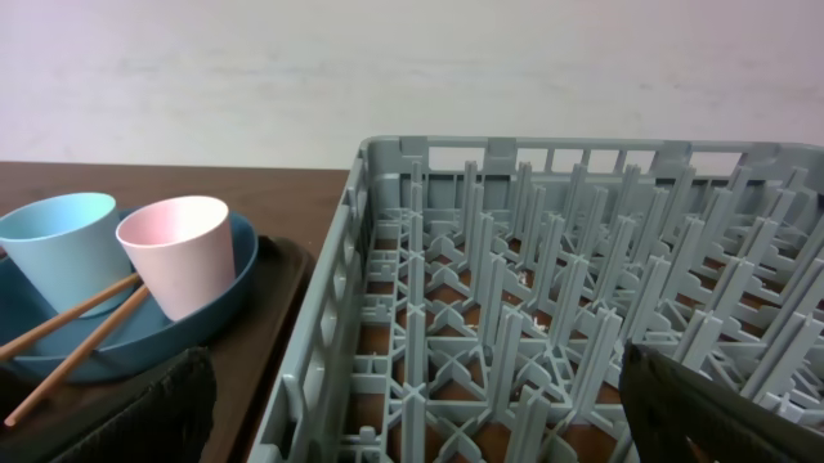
[request] If horizontal pixel positions are counted from the image's left edge, is the pink cup's value larger or smaller than the gripper's?
[reply] smaller
[request] Suppose you stand behind the camera facing the same way. Which shoulder, left or right, is the pink cup closer to?
[reply] left
[request] Which way should the pale blue bowl near [149, 338] slide to reach the farther side edge of the photo, right or left?
[reply] right
